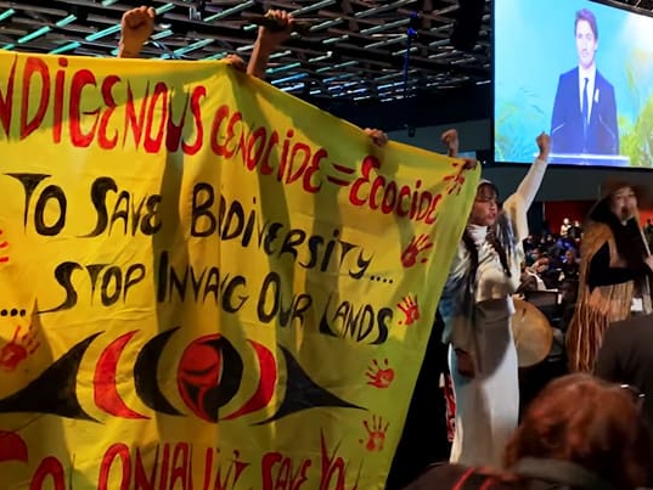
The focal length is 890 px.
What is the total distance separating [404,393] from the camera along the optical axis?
2950mm

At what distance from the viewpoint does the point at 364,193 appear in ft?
9.64

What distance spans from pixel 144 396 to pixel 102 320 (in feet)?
0.77

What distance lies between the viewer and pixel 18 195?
2.24 meters

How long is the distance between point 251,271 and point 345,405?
0.54m

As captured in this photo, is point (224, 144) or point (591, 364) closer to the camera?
point (224, 144)

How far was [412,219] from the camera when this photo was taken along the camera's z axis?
3091mm

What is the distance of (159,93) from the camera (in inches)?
97.6

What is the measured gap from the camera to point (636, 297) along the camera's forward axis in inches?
184

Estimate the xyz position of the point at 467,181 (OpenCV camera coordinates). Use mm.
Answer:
(521, -234, 3274)

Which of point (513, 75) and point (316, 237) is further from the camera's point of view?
point (513, 75)

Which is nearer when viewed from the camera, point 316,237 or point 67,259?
point 67,259

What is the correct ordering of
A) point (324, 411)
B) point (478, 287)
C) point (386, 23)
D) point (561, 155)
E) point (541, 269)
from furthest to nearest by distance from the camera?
point (386, 23), point (541, 269), point (561, 155), point (478, 287), point (324, 411)

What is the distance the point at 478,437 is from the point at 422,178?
1.34 meters

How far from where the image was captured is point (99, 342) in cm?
233

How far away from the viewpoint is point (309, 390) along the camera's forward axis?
2.71 meters

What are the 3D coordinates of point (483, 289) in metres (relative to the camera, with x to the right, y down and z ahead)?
(0.69, 0.20, 3.90)

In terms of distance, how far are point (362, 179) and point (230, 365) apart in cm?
80

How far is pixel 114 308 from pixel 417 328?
1.10 m

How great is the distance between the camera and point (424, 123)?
59.2 feet

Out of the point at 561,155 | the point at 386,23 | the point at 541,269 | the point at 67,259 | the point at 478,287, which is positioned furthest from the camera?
the point at 386,23

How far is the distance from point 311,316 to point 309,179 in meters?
0.43

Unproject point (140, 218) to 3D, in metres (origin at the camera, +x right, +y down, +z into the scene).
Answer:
(-0.50, -0.07, 2.41)
